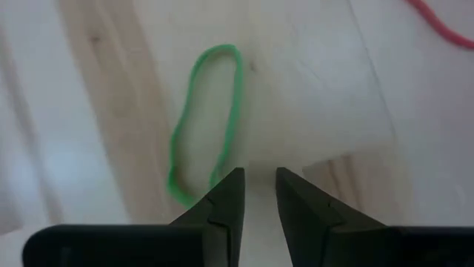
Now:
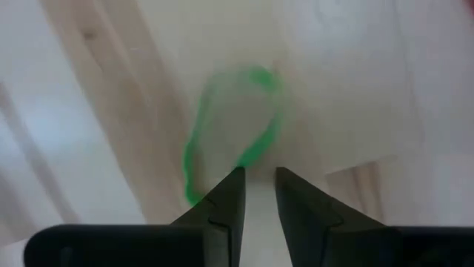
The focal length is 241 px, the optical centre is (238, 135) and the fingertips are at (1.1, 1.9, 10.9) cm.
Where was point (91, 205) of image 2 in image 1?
[78, 201]
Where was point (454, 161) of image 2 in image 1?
[426, 155]
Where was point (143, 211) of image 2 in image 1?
[126, 207]
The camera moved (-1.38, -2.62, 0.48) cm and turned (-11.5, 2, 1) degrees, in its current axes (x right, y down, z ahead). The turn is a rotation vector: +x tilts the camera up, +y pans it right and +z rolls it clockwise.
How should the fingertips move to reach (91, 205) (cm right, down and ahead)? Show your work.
Match in image 1: (78, 201)
Lens distortion: small
With the camera's turn undone = (78, 201) rotated by (11.5, -2, -1) degrees = (72, 155)
Disparity in y = 155 − 205 = -50 px
Pixels from centre = 155 − 135 = 20 px
Depth = (focal length × move down − pixels from centre × move ahead) / disparity = (241 × (-2.62) − 20 × 0.48) / (-50) = (-631.42 − 9.6) / (-50) = -641.02 / (-50) = 12.8 cm
Right of the camera = (x − centre x) × depth / focal length = (91 − 238) × 12.8 / 241 = -7.8 cm
Down from the camera = (y − centre y) × depth / focal length = (205 − 135) × 12.8 / 241 = 3.7 cm
From the fingertips = (right, down, depth) − fingertips = (-7.8, 3.7, 12.8) − (1.1, 1.9, 10.9) = (-8.9, 1.8, 1.9) cm
Between the fingers? no
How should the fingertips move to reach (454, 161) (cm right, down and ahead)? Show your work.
Match in image 1: (426, 155)
Lens distortion: small
With the camera's turn undone = (426, 155) rotated by (11.5, -2, -1) degrees = (414, 103)
Disparity in y = 103 − 161 = -58 px
Pixels from centre = 103 − 135 = -32 px
Depth = (focal length × move down − pixels from centre × move ahead) / disparity = (241 × (-2.62) − (-32) × 0.48) / (-58) = (-631.42 − (-15.36)) / (-58) = -616.06 / (-58) = 10.6 cm
Right of the camera = (x − centre x) × depth / focal length = (454 − 238) × 10.6 / 241 = 9.5 cm
Down from the camera = (y − centre y) × depth / focal length = (161 − 135) × 10.6 / 241 = 1.1 cm
From the fingertips = (right, down, depth) − fingertips = (9.5, 1.1, 10.6) − (1.1, 1.9, 10.9) = (8.4, -0.8, -0.3) cm
Between the fingers? no
